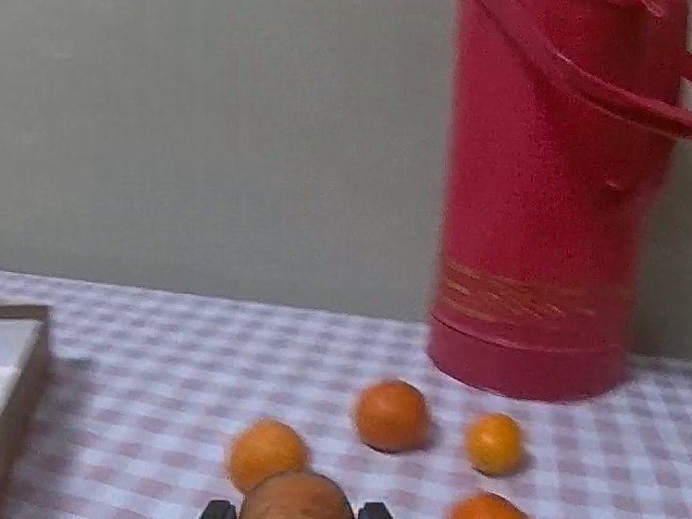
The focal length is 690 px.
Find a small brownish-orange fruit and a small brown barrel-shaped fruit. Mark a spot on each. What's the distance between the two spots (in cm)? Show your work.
Small brownish-orange fruit: at (393, 422), depth: about 36.8 cm
Small brown barrel-shaped fruit: at (295, 518), depth: about 12.9 cm
Gap in the image plane: about 5.2 cm
Depth gap = 36.8 - 12.9 = 23.9 cm
Straight-line distance = sqrt(gap in the image plane^2 + depth gap^2) = sqrt(5.2^2 + 23.9^2) = 24.5 cm
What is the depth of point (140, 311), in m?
0.579
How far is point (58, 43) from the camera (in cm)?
62.1
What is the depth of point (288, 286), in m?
0.641
